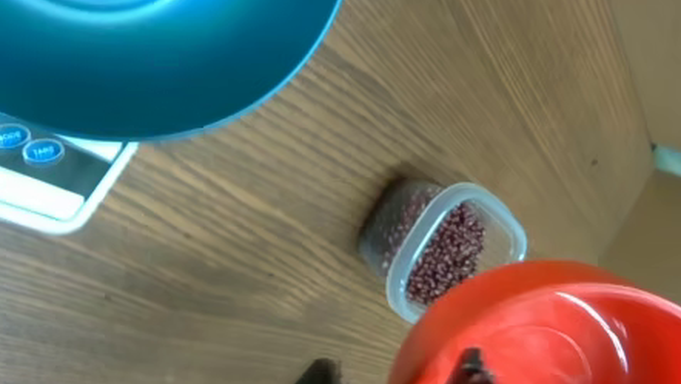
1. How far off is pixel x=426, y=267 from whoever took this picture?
Roughly 418 millimetres from the viewpoint.
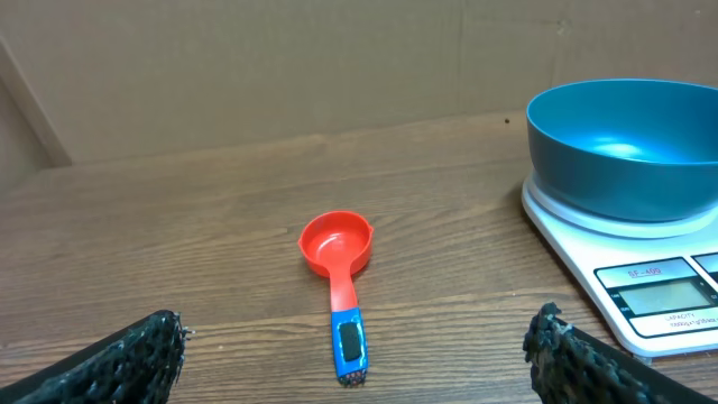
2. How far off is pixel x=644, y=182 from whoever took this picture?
Roughly 243 millimetres from the viewpoint.
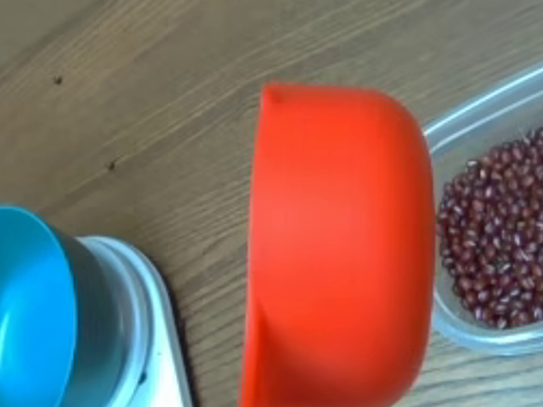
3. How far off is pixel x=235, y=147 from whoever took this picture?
Roughly 491 millimetres from the viewpoint.
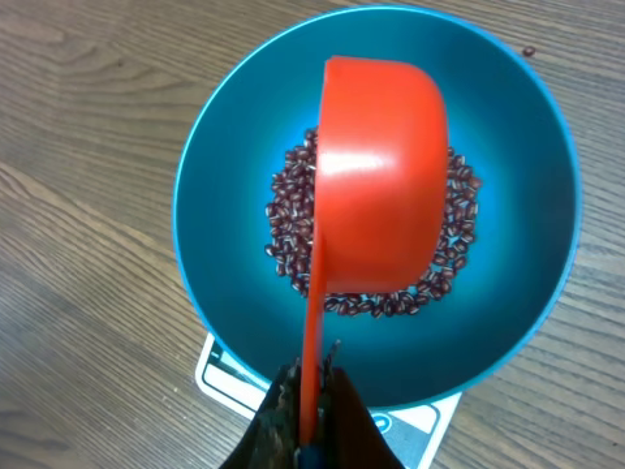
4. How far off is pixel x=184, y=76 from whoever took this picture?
Roughly 323 millimetres from the viewpoint.
